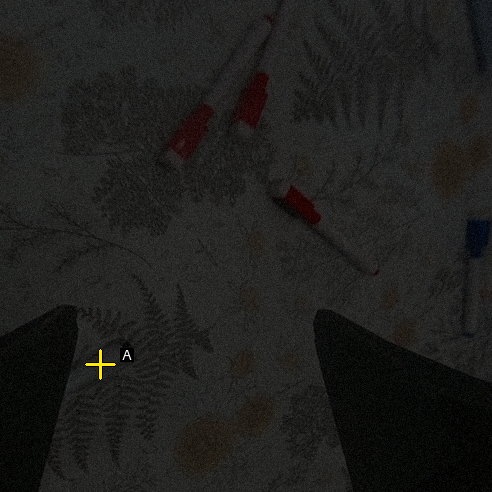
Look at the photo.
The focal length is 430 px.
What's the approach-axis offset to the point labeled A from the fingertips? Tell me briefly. Around 2.3 centimetres forward.
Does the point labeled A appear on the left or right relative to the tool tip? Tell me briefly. Looks like left.
